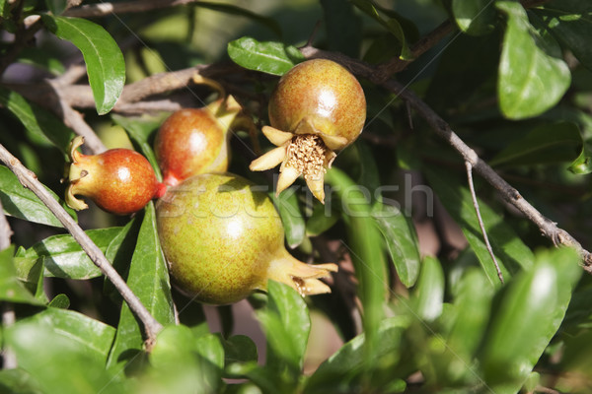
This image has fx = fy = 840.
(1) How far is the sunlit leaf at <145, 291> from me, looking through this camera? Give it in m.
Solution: Approx. 0.284 m
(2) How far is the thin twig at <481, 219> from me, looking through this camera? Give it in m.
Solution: Approx. 0.300 m
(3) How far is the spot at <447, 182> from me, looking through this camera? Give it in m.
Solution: Approx. 0.350 m
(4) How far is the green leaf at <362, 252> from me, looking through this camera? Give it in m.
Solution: Approx. 0.237 m
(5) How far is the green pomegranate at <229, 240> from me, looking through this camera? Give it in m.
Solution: Approx. 0.291 m
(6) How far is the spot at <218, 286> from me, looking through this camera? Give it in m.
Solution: Approx. 0.292 m
